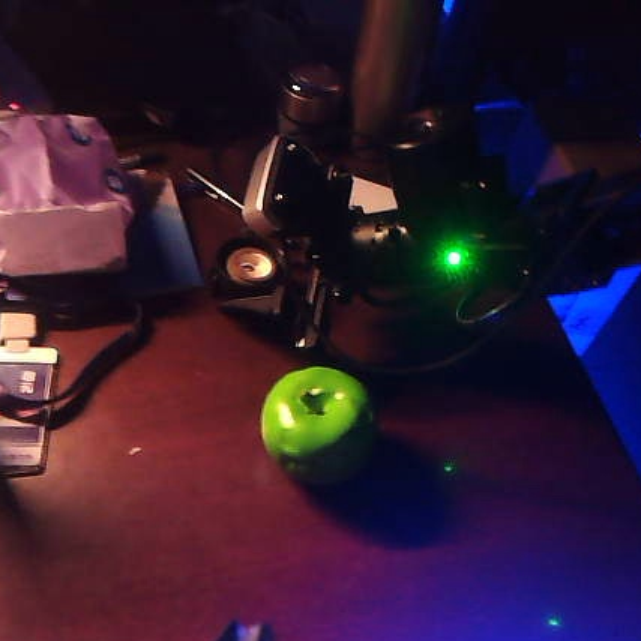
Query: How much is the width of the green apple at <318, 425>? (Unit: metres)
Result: 0.076 metres
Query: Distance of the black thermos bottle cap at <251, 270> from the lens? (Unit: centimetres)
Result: 55.6 centimetres
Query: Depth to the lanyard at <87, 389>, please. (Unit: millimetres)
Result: 522 millimetres
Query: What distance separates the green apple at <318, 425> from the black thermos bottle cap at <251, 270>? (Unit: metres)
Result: 0.170 metres
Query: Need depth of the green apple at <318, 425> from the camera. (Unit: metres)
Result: 0.446 metres
